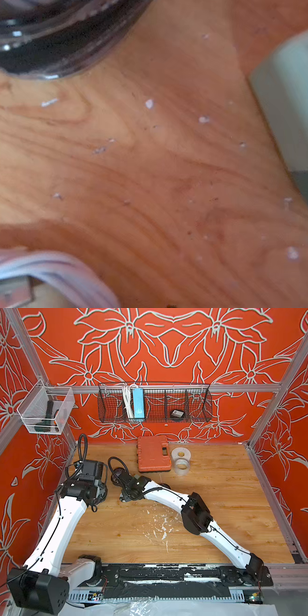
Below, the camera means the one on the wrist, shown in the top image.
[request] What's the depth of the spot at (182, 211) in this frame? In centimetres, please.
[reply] around 11.6cm
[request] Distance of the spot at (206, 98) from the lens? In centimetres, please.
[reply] around 11.9cm
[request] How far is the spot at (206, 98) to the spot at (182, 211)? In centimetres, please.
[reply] around 4.0cm
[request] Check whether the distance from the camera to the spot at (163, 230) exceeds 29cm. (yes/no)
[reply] no
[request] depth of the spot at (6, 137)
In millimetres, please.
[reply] around 111mm
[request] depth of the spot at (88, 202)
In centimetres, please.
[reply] around 11.3cm
